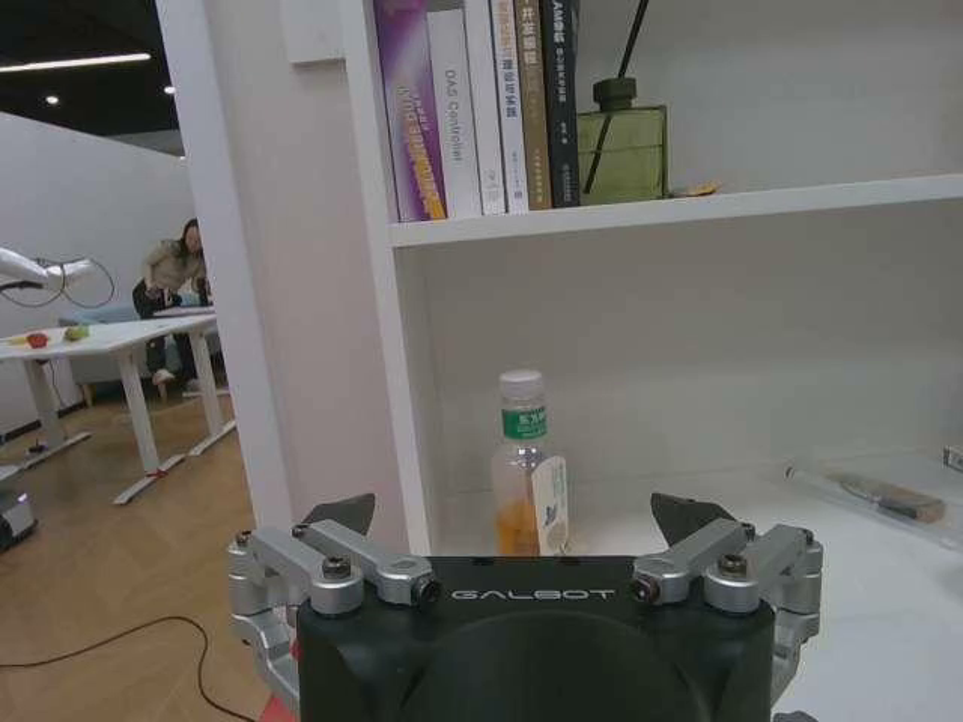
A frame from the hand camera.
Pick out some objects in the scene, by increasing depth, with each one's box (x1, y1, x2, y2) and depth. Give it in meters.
1. white table: [436, 465, 963, 722], 0.436 m
2. brown book: [516, 0, 552, 211], 0.483 m
3. purple book: [373, 0, 447, 221], 0.488 m
4. white book: [465, 0, 506, 215], 0.488 m
5. white book: [427, 9, 482, 218], 0.489 m
6. white book: [491, 0, 530, 214], 0.492 m
7. black book: [542, 0, 581, 208], 0.513 m
8. clear plastic bottle: [491, 370, 548, 557], 0.538 m
9. green glass diffuser bottle: [578, 77, 668, 205], 0.563 m
10. clear plastic package: [785, 453, 963, 551], 0.638 m
11. white table: [0, 314, 235, 504], 2.771 m

